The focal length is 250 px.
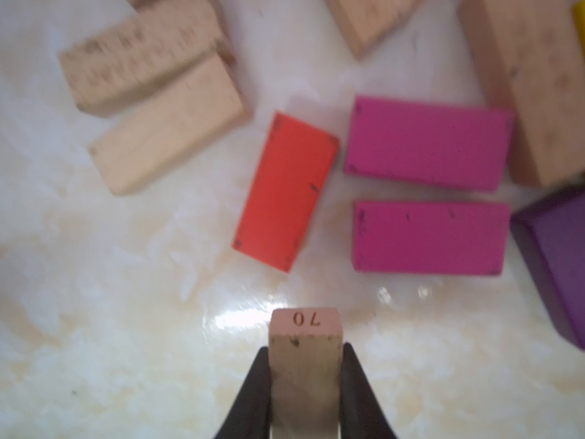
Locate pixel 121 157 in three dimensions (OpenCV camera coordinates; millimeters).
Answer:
(-80, -27, 117)

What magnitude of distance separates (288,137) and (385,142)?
0.130 feet

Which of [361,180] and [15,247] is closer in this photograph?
[361,180]

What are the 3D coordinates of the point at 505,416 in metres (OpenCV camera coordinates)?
(0.109, 0.094, 0.123)

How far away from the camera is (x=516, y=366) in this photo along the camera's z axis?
0.118m

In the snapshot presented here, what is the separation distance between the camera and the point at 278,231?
4.33 inches

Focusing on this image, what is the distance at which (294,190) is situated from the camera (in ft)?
0.351

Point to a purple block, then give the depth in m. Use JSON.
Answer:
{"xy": [584, 266], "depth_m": 0.094}

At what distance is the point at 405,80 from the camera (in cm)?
10.6

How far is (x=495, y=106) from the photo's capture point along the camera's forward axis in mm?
99

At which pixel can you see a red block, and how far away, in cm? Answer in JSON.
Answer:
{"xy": [286, 189], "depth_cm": 10.7}

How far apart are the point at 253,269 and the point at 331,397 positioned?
0.070 metres

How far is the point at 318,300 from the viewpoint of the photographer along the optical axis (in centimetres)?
12.8

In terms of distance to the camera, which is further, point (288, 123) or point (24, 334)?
point (24, 334)

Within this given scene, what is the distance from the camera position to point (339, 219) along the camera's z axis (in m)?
0.120

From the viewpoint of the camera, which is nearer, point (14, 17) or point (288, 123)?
point (288, 123)

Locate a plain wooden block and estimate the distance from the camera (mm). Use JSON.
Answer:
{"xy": [306, 364], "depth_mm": 72}

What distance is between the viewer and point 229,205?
0.127m

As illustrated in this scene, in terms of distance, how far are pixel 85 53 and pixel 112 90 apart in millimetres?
18

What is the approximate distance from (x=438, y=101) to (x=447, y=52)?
0.018 meters
